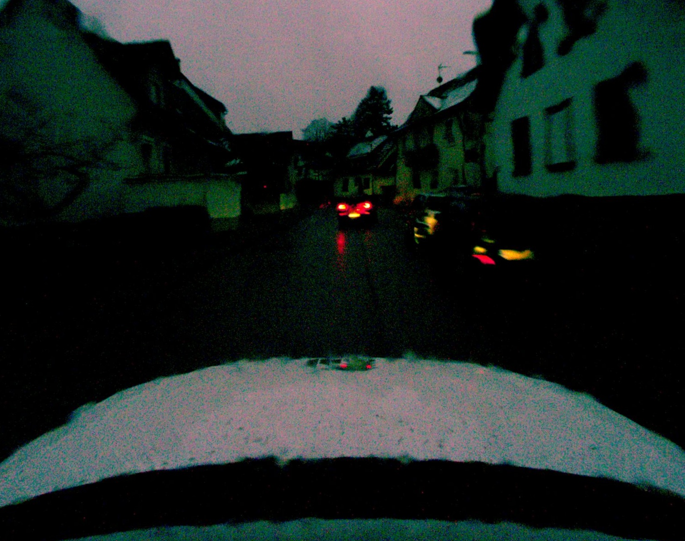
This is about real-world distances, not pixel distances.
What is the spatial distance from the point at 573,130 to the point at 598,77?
139 cm

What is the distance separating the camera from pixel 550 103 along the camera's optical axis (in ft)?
35.3

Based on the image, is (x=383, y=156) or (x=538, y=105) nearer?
(x=538, y=105)

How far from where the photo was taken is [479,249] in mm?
7461

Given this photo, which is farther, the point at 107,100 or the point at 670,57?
the point at 107,100

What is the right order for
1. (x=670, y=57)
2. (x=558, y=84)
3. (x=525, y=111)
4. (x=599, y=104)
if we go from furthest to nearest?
(x=525, y=111), (x=558, y=84), (x=599, y=104), (x=670, y=57)

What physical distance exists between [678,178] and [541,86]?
5.33 m

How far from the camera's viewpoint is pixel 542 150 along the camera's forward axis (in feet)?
37.7

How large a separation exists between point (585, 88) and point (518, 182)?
4359mm

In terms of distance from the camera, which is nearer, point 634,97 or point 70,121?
point 634,97

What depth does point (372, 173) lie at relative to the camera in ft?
175

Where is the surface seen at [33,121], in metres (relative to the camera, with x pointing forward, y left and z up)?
(15.23, 11.46, 5.37)

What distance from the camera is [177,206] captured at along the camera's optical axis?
1532 centimetres

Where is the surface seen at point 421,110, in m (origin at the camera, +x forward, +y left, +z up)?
(34.40, -6.42, 12.89)

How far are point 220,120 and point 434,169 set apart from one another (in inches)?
673

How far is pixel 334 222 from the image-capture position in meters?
19.7

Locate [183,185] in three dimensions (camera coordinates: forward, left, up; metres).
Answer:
(15.16, 5.69, 2.96)

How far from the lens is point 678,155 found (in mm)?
6949

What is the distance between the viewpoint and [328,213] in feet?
65.5

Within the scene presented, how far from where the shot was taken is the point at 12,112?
15.2 m

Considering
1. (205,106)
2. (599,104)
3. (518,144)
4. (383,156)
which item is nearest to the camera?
(599,104)

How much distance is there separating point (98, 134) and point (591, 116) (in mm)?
15781

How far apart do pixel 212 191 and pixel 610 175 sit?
12417 mm
